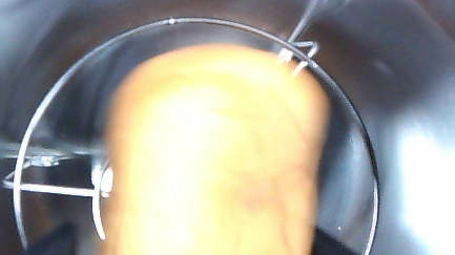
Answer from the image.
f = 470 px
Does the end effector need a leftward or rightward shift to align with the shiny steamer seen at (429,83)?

right

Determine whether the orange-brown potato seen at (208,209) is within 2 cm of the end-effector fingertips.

no

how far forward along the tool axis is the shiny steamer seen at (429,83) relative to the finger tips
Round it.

roughly 2 cm

